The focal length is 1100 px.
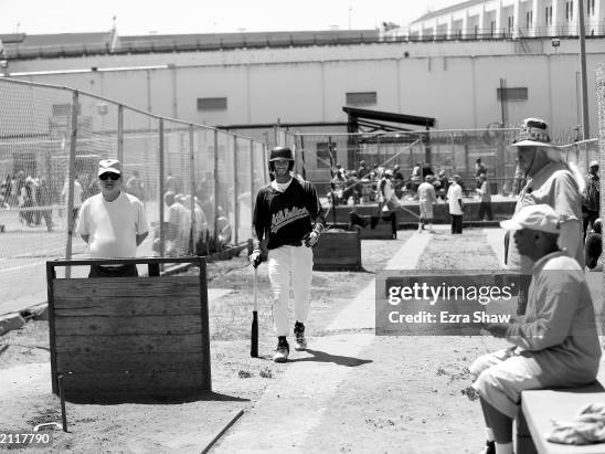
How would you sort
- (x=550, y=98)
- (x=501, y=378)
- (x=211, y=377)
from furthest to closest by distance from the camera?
(x=550, y=98)
(x=211, y=377)
(x=501, y=378)

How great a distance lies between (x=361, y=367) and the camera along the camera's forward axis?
914cm

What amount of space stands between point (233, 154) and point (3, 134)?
1233 cm

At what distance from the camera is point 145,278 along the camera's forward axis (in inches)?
321

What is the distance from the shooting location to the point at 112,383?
27.0ft

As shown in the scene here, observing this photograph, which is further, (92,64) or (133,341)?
(92,64)

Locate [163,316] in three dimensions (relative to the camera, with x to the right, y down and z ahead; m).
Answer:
(-1.03, 0.66, 8.14)

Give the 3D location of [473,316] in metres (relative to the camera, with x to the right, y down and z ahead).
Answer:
(1.57, 0.82, 10.05)

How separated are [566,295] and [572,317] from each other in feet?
0.41

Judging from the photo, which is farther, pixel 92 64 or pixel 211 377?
pixel 92 64

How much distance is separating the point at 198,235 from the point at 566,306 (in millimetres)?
15043

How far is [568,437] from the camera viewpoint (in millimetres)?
4402

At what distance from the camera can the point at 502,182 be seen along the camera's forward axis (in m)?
37.0

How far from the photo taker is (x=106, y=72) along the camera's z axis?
199 ft

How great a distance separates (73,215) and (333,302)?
12.1 feet

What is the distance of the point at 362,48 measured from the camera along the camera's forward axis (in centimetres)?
6596

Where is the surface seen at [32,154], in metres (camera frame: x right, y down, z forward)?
(-3.01, -0.81, 12.24)

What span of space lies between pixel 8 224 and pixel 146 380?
404 centimetres

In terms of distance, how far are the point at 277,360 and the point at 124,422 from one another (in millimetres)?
2405

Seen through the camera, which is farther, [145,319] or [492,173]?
[492,173]

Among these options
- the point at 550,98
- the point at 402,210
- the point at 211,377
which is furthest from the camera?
the point at 550,98

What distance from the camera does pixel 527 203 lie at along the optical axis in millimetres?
6973

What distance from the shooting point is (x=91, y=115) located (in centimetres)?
1365
